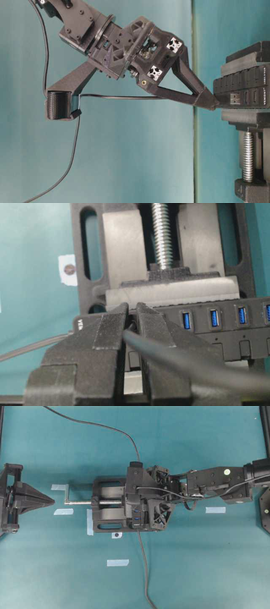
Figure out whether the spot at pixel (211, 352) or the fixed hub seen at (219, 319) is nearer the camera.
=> That's the spot at pixel (211, 352).
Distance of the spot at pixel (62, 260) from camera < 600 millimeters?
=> Yes
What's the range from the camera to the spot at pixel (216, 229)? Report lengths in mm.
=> Somewhere near 232 millimeters.
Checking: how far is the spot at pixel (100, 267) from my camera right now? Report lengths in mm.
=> I'd say 261 millimeters.
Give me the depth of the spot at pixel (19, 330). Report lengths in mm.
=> Roughly 261 millimeters from the viewpoint.
